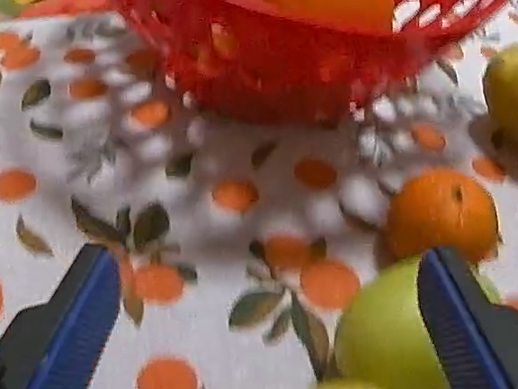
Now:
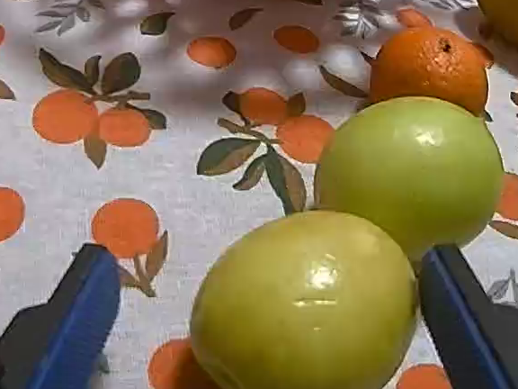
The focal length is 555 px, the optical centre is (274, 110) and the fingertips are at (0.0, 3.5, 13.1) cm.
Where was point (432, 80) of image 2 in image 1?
[444, 231]
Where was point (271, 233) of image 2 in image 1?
out of view
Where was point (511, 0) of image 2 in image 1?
out of view
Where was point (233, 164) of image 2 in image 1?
[261, 316]
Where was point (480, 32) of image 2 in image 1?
[492, 141]
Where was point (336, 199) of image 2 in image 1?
[354, 367]
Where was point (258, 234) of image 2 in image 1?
out of view
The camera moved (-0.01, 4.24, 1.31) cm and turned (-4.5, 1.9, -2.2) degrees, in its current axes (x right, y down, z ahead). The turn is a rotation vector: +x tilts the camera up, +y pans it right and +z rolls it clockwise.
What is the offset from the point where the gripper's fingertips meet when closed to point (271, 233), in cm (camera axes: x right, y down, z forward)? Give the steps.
In image 1: out of view, so can't triangulate
Estimated depth ≈ 12.0 cm
Right of the camera = (x − centre x) × depth ÷ focal length = (271 − 274) × 12.0 ÷ 555 = -0.1 cm
Down from the camera = (y − centre y) × depth ÷ focal length = (233 − 110) × 12.0 ÷ 555 = 2.7 cm
Offset = (right, down, depth) − fingertips = (-0.1, 2.7, 12.0) − (0.0, 3.5, 13.1) = (-0.1, -0.8, -1.1) cm
Between the fingers? maybe
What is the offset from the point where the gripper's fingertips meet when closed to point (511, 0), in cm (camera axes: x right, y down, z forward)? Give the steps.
In image 1: out of view, so can't triangulate
Estimated depth ≈ 26.2 cm
Right of the camera ≈ 12.1 cm
Down from the camera ≈ -5.6 cm
Offset = (right, down, depth) − fingertips = (12.1, -5.6, 26.2) − (0.0, 3.5, 13.1) = (12.1, -9.1, 13.1) cm
Between the fingers? no
